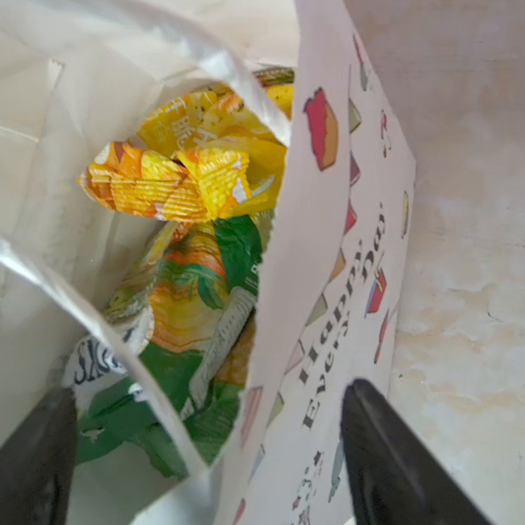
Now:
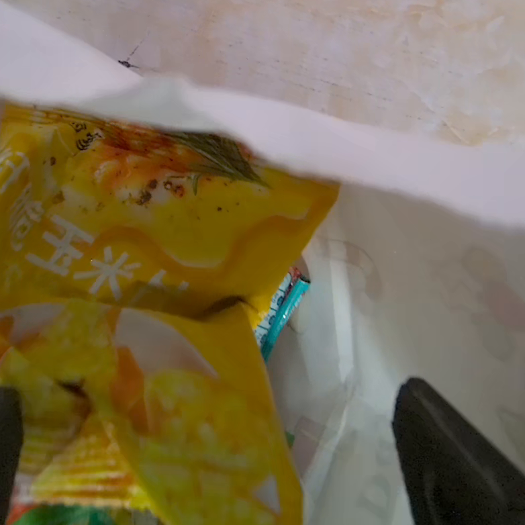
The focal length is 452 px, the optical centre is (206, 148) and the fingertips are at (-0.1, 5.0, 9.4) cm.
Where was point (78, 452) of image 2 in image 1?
[181, 196]
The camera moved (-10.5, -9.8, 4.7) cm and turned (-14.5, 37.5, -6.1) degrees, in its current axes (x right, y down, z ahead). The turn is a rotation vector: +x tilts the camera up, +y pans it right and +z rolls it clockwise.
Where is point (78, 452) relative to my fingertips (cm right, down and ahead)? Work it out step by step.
Match in image 1: (181, 196)
Lens distortion: small
Without the rotation = (181, 196) rotated by (14.5, -37.5, 6.1) degrees = (-185, 49)
Disparity in y = 49 - 452 = -403 px
Pixels from centre = 49 - 148 = -99 px
Depth = (focal length * move down - pixels from centre * move ahead) / disparity = (452 * (-9.8) - (-99) * 4.7) / (-403) = (-4429.6 - (-465.3)) / (-403) = -3964.3 / (-403) = 9.8 cm
Right of the camera ≈ -2.8 cm
Down from the camera ≈ 6.2 cm
From the fingertips = (right, down, depth) - fingertips = (-2.8, 6.2, 9.8) - (-0.1, 5.0, 9.4) = (-2.7, 1.2, 0.4) cm
Is that point where the fingertips would close? maybe
